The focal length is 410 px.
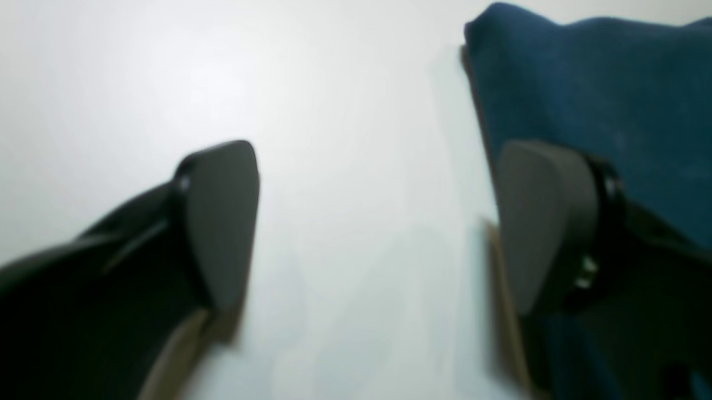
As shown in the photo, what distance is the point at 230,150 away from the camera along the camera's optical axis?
0.089m

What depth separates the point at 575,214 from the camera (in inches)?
2.61

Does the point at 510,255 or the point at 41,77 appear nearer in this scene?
the point at 510,255

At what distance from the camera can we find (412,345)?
120 millimetres

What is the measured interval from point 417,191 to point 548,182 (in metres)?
0.061

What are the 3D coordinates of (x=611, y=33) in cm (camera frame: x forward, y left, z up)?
(14.5, -9.7, 6.3)

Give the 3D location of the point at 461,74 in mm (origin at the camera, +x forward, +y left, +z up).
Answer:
(147, -39, 47)

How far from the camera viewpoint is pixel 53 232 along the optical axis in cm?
11.2

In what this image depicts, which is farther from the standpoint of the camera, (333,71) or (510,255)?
(333,71)

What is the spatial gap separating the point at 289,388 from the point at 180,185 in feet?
0.221

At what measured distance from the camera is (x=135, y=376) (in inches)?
2.88

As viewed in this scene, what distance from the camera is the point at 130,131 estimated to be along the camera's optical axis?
122 mm

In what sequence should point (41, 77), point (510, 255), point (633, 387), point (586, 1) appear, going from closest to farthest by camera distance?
point (633, 387) < point (510, 255) < point (41, 77) < point (586, 1)

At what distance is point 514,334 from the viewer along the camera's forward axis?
0.409 ft

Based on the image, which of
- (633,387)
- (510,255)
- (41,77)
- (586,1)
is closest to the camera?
(633,387)

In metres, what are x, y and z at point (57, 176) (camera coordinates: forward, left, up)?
(0.115, 0.081, 0.007)

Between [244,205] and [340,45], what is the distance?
0.074m

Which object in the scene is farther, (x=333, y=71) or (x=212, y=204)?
(x=333, y=71)

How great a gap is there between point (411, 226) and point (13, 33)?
13.1cm

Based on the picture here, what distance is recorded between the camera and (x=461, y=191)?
0.135 meters

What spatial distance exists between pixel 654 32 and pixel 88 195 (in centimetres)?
20.1

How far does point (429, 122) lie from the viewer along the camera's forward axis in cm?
14.0

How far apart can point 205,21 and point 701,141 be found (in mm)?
178
